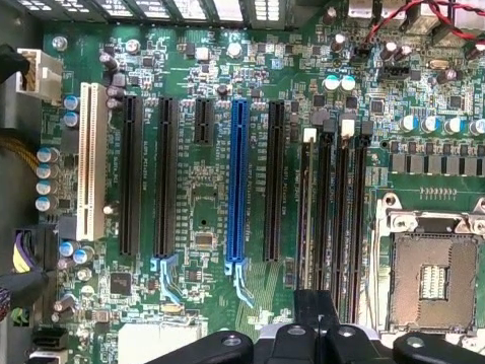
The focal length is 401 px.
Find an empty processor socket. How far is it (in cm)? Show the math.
Position in the image: (433, 281)
Edge pixels: (394, 279), (474, 285)
Size in the image = √((474 − 394)² + (285 − 279)²) = 80 px
Actual size ≈ 4.7 cm
Depth = focal length × actual size / size in the image = 401 × 4.7 / 80 = 23.6 cm
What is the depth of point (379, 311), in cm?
23.3
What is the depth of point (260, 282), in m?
0.234
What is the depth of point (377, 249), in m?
0.232
